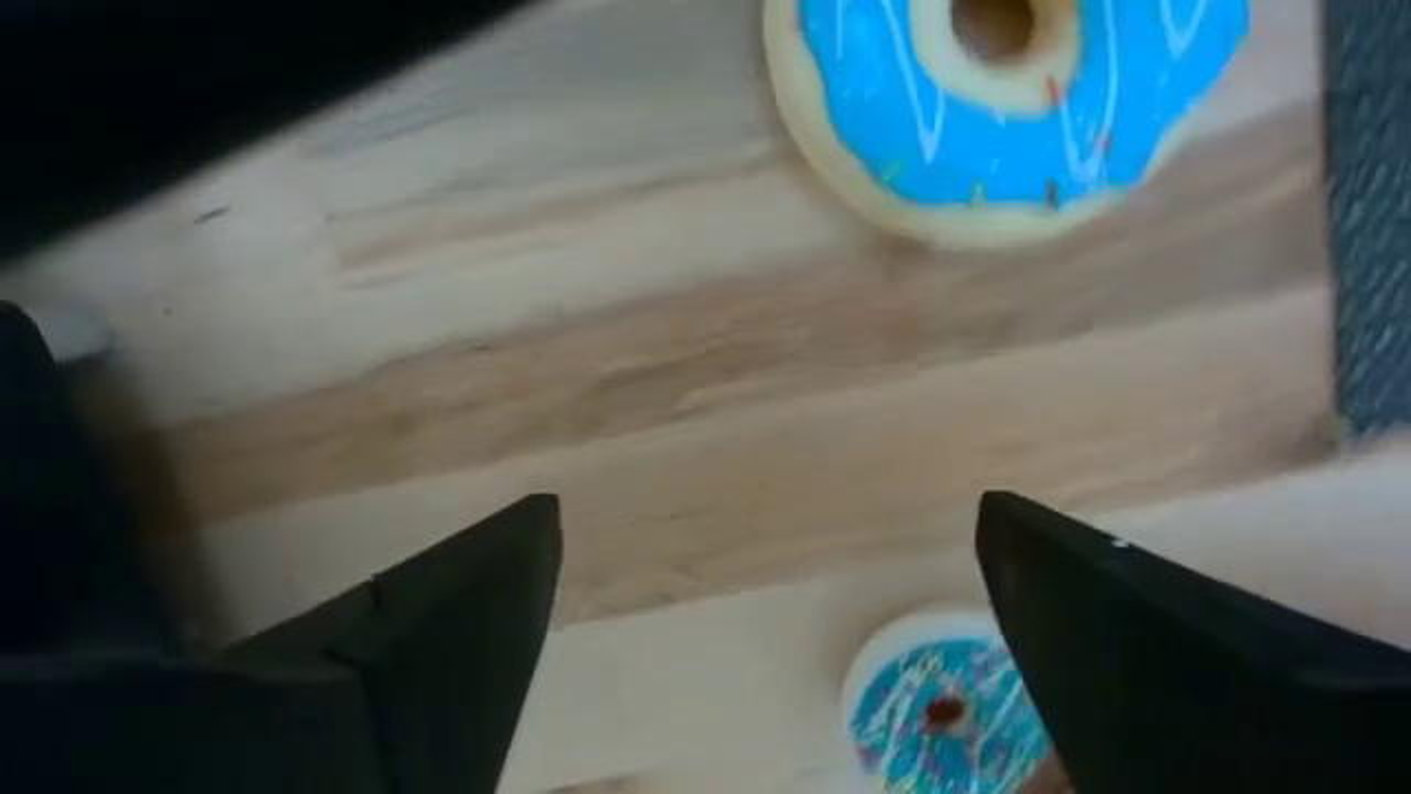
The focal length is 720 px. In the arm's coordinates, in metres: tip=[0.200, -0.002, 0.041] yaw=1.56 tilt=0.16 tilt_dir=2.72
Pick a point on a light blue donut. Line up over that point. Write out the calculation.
Light blue donut: pixel (933, 144)
Going straight down, the gripper lands at: (739, 438)
Offset right in the picture ≈ 0.030 m
Offset up in the picture ≈ 0.061 m
Picture right, in the arm's axes = (cos(yaw), sin(yaw)) = (cos(1.56), sin(1.56)) = (0.011, 1.000)
Picture up, in the arm's axes = (-sin(yaw), cos(yaw)) = (-1.000, 0.011)
Move = offset right * picture right + offset up * picture up = 0.030 * (0.011, 1.000) + 0.061 * (-1.000, 0.011) = (-0.061, 0.031) m
New position = tip + move = (0.200, -0.002) + (-0.061, 0.031) = (0.139, 0.029) m
Length of the move = sqrt((-0.061)^2 + 0.031^2) = 0.068 m
Lined up already (within 0.02 m)? 0.068 >= 0.02, so no
